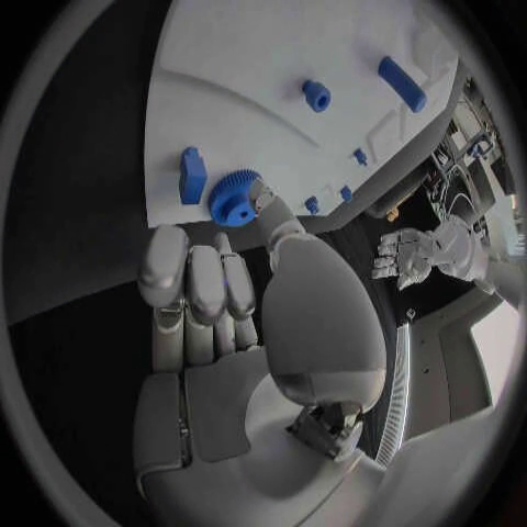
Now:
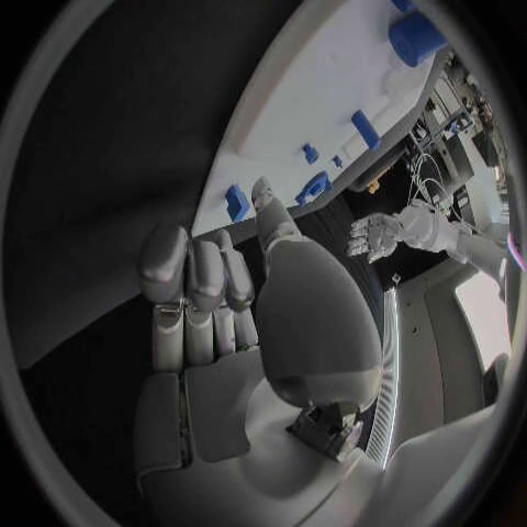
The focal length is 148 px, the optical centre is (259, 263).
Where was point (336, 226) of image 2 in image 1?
[352, 253]
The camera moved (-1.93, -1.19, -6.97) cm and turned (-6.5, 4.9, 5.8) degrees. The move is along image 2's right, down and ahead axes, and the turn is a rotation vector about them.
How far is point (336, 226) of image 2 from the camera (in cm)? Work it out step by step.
Match in image 1: (352, 253)
Lens distortion: too large to triangulate
Estimated depth ~ 161.4 cm
